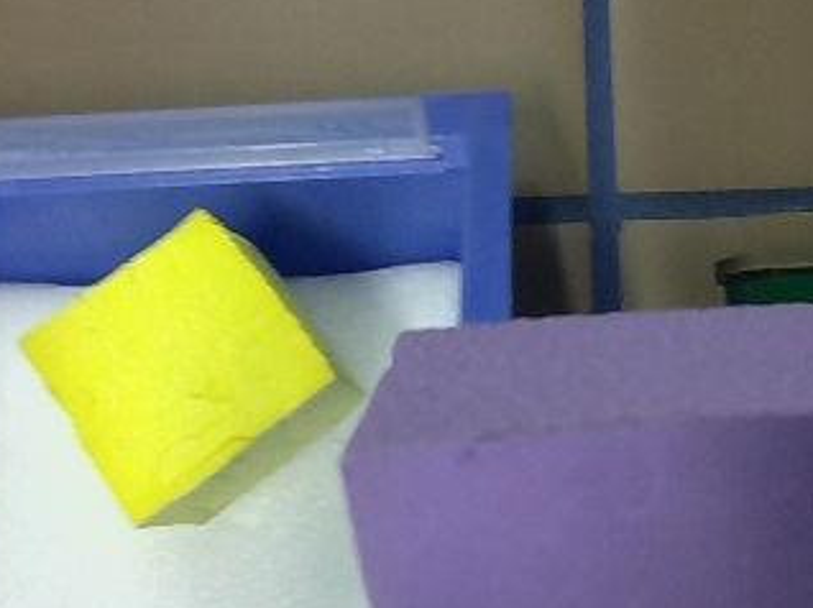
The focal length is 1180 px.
the yellow block - width:
63 millimeters.
